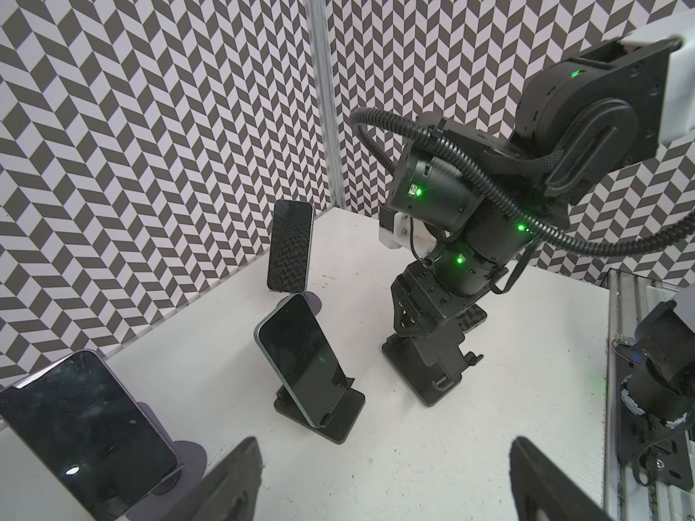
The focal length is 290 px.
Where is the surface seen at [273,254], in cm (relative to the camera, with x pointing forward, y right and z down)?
(52.1, -12.3, -0.6)

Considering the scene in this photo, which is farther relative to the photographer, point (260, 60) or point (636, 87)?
point (260, 60)

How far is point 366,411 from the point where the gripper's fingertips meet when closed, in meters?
0.336

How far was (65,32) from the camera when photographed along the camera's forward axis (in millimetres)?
428

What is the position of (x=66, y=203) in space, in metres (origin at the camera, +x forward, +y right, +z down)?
(0.461, -0.390, -0.072)

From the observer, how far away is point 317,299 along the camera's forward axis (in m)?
0.580

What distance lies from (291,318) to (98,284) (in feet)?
1.244

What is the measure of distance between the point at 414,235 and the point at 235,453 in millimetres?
275

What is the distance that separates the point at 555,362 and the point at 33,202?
76.7 centimetres

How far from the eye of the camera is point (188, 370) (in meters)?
0.481

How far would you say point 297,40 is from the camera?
69.4 centimetres

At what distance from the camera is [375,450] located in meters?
0.352

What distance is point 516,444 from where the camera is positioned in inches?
3.07

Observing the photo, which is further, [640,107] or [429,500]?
[429,500]

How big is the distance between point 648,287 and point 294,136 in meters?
0.831

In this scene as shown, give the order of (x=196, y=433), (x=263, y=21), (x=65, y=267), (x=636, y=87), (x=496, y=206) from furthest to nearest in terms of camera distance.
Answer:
(x=263, y=21), (x=65, y=267), (x=196, y=433), (x=496, y=206), (x=636, y=87)

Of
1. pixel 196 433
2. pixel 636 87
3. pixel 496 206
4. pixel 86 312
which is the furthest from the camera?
pixel 86 312

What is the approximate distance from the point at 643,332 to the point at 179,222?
0.754m

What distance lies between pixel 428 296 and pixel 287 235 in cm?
30.5

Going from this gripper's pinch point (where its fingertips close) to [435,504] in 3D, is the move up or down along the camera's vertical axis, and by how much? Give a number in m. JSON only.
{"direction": "down", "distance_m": 0.199}

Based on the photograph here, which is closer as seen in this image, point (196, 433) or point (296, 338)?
point (296, 338)

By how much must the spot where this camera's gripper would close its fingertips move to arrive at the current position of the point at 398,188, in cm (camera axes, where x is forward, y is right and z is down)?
(11.6, 2.9, -10.4)

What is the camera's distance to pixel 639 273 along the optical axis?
21.36 inches

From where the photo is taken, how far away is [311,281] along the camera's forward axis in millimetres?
626

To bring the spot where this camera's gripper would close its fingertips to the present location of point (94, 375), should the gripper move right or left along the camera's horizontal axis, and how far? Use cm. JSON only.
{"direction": "left", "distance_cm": 25.1}

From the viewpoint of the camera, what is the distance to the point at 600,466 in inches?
12.01

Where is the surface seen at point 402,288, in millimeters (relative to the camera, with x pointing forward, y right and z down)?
(300, 60, 29)
